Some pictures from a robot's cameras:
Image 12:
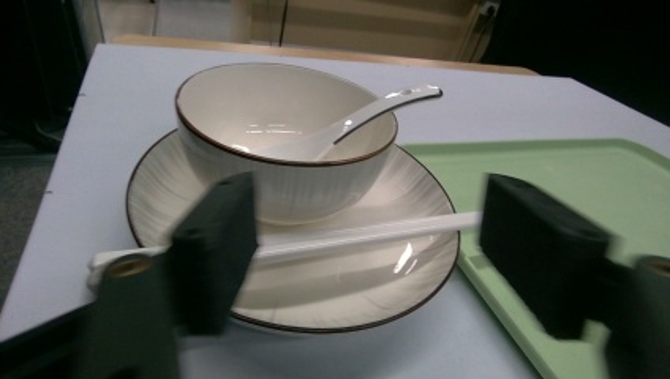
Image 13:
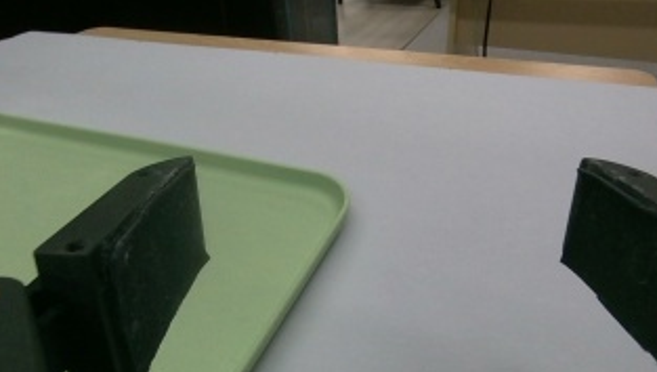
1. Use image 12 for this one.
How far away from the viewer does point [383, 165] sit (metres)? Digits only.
0.18
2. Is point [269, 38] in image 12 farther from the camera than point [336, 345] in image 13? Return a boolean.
True
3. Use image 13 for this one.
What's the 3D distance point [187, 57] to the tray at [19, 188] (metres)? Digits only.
0.27
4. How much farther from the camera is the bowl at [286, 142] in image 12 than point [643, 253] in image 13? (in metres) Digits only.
0.14
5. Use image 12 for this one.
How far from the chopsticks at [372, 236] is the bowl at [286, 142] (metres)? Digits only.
0.08
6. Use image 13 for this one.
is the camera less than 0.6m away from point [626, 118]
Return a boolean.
True
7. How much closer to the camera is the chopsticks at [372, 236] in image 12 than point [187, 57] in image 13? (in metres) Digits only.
0.37
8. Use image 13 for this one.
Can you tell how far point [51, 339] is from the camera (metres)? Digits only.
0.07
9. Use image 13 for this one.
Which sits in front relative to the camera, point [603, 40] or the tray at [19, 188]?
tray at [19, 188]
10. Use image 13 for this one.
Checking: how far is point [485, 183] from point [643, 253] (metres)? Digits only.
0.22
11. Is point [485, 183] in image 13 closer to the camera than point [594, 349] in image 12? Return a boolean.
False
